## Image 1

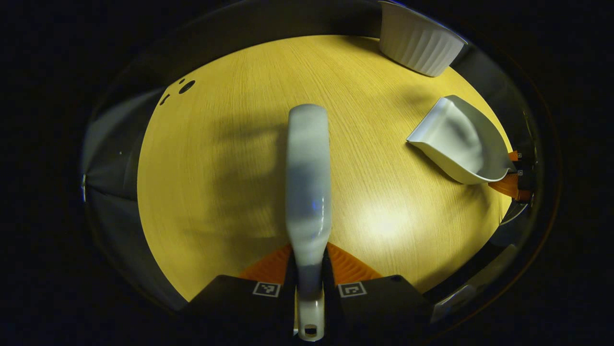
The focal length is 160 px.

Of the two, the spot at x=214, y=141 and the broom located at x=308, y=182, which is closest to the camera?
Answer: the broom located at x=308, y=182
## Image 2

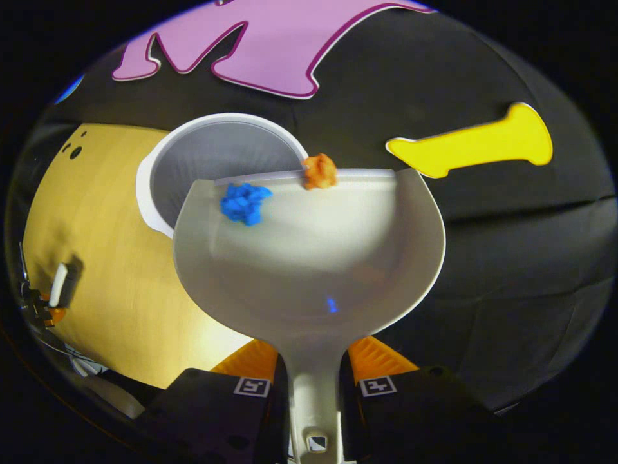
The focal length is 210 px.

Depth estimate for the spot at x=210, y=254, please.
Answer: about 17.1 cm
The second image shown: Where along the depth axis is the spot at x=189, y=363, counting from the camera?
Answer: about 32.7 cm
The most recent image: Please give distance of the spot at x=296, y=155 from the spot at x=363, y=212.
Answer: about 18.3 cm
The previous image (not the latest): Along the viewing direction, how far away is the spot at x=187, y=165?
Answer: about 18.5 cm
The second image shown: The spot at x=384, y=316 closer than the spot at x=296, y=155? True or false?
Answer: true
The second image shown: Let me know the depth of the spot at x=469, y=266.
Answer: about 55.7 cm
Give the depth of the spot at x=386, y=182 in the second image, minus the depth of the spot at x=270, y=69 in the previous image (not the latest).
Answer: -3.1 cm
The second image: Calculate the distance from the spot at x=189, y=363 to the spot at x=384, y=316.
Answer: about 48.2 cm
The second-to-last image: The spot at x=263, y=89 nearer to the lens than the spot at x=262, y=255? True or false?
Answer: false
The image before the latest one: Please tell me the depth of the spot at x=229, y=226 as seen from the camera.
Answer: about 16.8 cm
